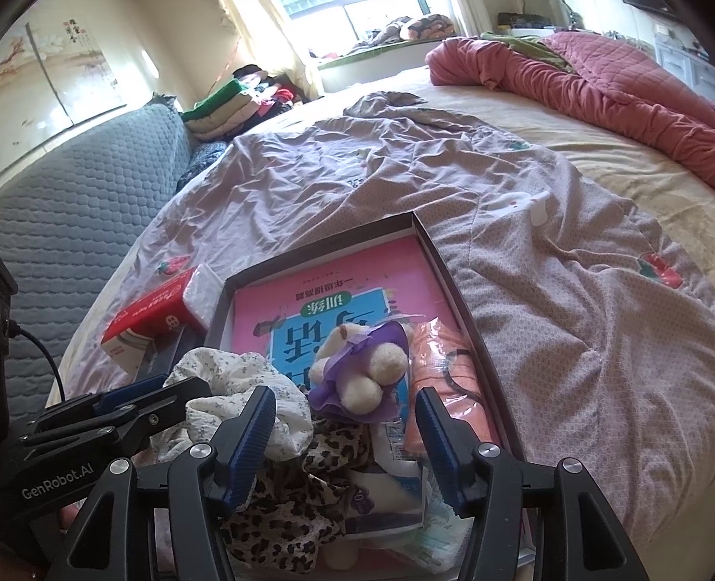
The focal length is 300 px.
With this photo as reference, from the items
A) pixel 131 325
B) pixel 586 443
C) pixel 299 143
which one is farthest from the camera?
pixel 299 143

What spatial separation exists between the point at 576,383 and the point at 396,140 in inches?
19.49

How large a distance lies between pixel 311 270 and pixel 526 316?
0.718 ft

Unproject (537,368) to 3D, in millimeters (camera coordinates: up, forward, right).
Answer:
(-49, 164, 119)

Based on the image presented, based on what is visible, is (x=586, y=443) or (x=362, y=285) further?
(x=362, y=285)

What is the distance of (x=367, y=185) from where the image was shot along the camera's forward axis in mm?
377

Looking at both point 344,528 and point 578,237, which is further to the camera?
point 578,237

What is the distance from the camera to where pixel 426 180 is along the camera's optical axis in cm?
39.4

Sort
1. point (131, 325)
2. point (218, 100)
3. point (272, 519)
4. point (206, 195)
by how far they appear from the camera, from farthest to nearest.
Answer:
1. point (218, 100)
2. point (206, 195)
3. point (131, 325)
4. point (272, 519)

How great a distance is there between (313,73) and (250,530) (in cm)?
276.6

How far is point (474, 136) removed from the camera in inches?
18.22

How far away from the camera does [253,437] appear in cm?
8.4

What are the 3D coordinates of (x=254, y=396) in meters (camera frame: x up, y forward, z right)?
(-0.039, 0.102, -0.039)

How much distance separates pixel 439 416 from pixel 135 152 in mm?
1548

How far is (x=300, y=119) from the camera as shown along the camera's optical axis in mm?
1103

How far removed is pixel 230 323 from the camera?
300 millimetres

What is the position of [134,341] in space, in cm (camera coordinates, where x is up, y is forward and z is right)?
(-5.3, 26.6, -25.5)

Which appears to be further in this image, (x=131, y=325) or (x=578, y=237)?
(x=131, y=325)

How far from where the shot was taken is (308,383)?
0.224 meters

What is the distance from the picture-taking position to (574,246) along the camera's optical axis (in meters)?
0.229

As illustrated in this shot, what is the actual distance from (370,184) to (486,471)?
36.6 cm

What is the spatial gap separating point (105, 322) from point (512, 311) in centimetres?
69.9

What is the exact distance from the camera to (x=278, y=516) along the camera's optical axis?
0.102 meters
